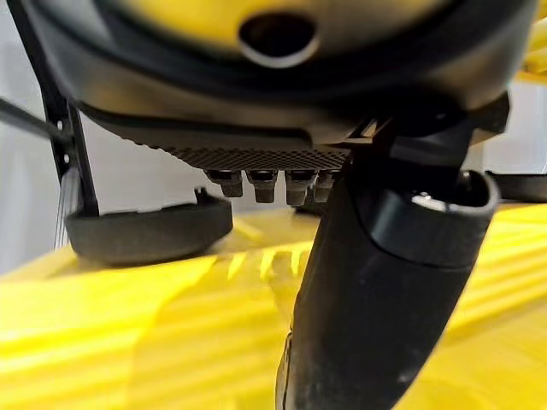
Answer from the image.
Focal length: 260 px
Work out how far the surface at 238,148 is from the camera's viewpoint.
roughly 3.0 in
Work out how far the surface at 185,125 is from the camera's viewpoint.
roughly 2.4 in
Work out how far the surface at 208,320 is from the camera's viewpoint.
roughly 6.0 in
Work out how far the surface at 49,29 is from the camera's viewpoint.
roughly 1.6 in
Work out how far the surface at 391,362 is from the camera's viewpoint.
roughly 3.0 in
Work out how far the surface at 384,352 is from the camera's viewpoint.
roughly 3.0 in
